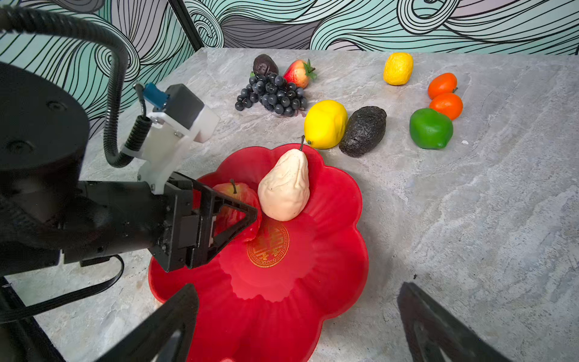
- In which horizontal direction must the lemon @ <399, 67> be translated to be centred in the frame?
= left
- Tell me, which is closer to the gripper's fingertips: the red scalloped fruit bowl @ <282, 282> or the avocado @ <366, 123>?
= red scalloped fruit bowl
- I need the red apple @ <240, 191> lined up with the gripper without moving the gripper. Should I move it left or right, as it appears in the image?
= right
